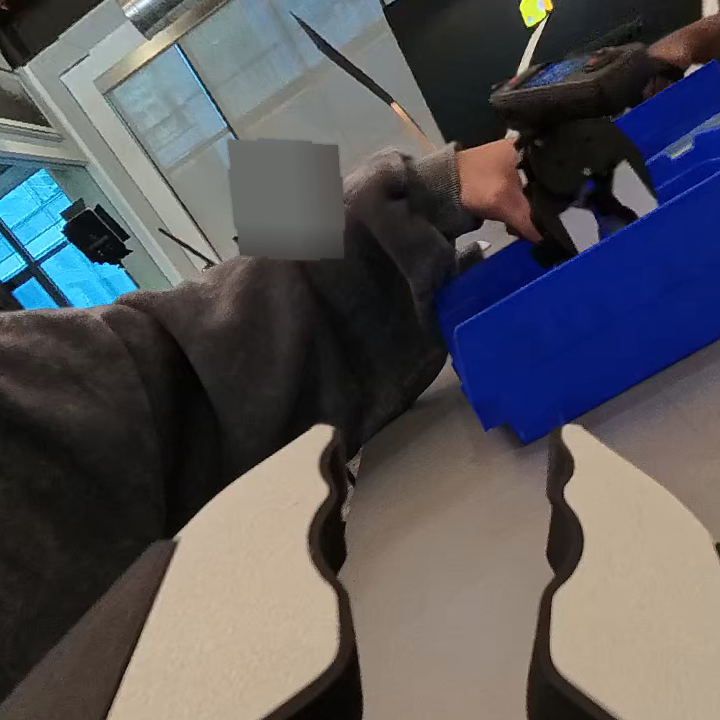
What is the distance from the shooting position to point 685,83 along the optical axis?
883 mm

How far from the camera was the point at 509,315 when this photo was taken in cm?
36.5

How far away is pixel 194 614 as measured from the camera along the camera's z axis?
0.077m

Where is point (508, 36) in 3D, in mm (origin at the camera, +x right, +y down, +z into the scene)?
(913, -1796, 3674)

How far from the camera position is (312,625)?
0.073 meters

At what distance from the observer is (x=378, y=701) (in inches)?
9.77

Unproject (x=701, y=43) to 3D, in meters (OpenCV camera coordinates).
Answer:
(0.569, -0.502, 0.986)

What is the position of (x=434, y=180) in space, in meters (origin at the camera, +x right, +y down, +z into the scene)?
(0.070, -0.143, 0.522)

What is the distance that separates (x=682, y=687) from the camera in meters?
0.057

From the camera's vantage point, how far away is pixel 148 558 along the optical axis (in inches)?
3.53

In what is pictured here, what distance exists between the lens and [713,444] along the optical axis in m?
0.276

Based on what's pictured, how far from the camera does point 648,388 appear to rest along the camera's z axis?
14.57 inches
